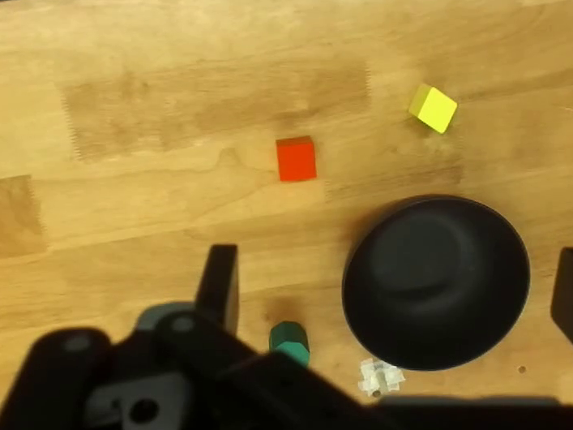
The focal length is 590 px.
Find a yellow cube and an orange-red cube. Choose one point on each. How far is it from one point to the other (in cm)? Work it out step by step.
Yellow cube: at (433, 107), depth ≈ 51.2 cm
Orange-red cube: at (297, 152), depth ≈ 53.0 cm
Difference in the image plane ≈ 12.3 cm
Depth difference = 53.0 - 51.2 = 1.8 cm
Total distance = sqrt(difference in the image plane^2 + depth difference^2) = sqrt(12.3^2 + 1.8^2) = 12.4 cm
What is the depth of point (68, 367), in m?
0.101
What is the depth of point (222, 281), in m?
0.134
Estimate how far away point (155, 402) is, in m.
0.114
